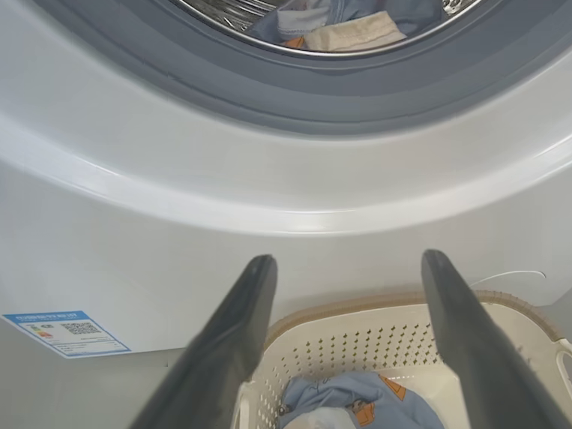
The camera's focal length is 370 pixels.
- Need the farther of the spot at pixel (262,417) and the spot at pixel (523,9) from the camera. Format: JSON
- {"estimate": "spot at pixel (262,417)"}
- I want the one farther from the camera, the spot at pixel (361,181) or the spot at pixel (321,376). Format: JSON
- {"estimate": "spot at pixel (321,376)"}
- The spot at pixel (376,288) — depth? Measure in centimetres. Roughly is fine. Format: JSON
- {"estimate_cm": 35}
- i need the depth for the spot at pixel (528,196)
Measure in centimetres. Roughly is fine. Format: JSON
- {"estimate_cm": 25}
